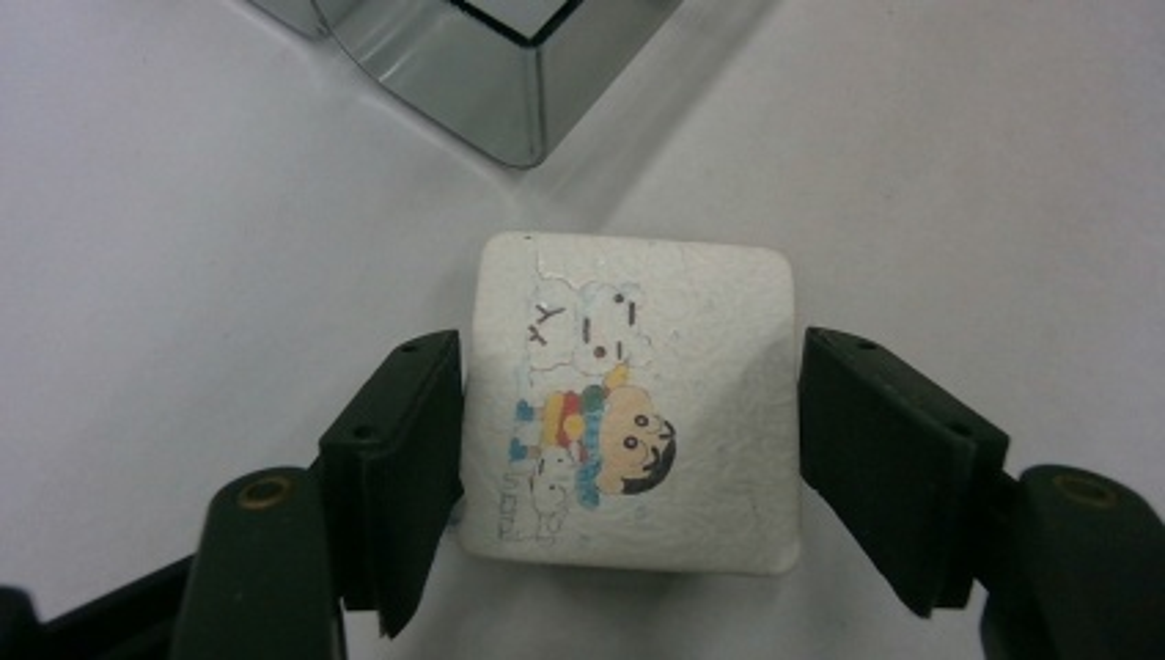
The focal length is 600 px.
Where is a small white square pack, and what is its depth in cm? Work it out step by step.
Position in the image: (627, 435)
Endpoints: (626, 568), (645, 241)
Size in pixels = sqrt((645 - 626)**2 + (568 - 241)**2) = 328 px
Real size ~ 4.9 cm
Depth = focal length * real size / size in pixels = 600 * 4.9 / 328 = 9.0 cm
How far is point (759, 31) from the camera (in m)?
0.15
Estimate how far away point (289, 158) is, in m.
0.14
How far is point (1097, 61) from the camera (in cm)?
15.3
